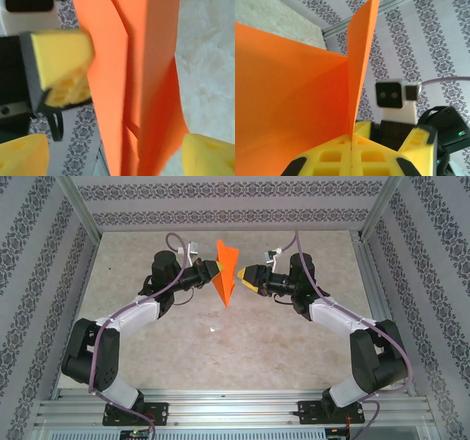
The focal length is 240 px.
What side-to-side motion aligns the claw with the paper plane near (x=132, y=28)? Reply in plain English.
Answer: Measured sideways from the fingers, the position of the paper plane near (x=132, y=28) is 8 millimetres to the right.
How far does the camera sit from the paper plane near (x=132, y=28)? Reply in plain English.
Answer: The range from the camera to the paper plane near (x=132, y=28) is 108 millimetres.
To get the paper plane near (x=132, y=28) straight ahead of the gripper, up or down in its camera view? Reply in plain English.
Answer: To point right at the paper plane near (x=132, y=28), the image-frame shift for the gripper is up.
